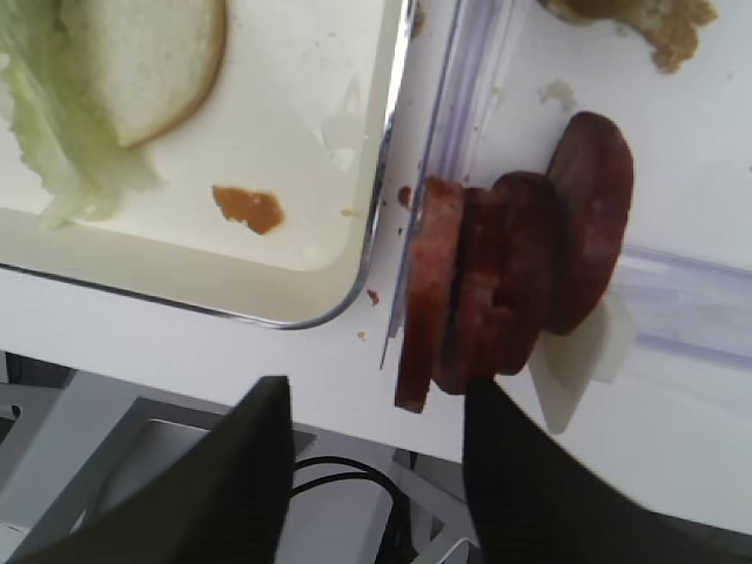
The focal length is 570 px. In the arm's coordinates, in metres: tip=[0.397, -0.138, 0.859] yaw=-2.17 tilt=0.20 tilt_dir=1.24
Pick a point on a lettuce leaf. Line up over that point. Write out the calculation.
Lettuce leaf: at (66, 138)
Going straight down, the gripper lands at: (393, 371)
Gap right in the picture ~ -0.108 m
Gap up in the picture ~ 0.041 m
Picture right, in the arm's axes = (cos(yaw), sin(yaw)) = (cos(-2.17), sin(-2.17)) = (-0.564, -0.826)
Picture up, in the arm's axes = (-sin(yaw), cos(yaw)) = (0.826, -0.564)
Move = gap right * picture right + gap up * picture up = -0.108 * (-0.564, -0.826) + 0.041 * (0.826, -0.564) = (0.095, 0.066) m
Goal = tip + move = (0.397, -0.138) + (0.095, 0.066) = (0.492, -0.072) m
Distance to move = sqrt(0.095**2 + 0.066**2) = 0.116 m
Lined up already (within 0.02 m)? 0.116 >= 0.02, so no
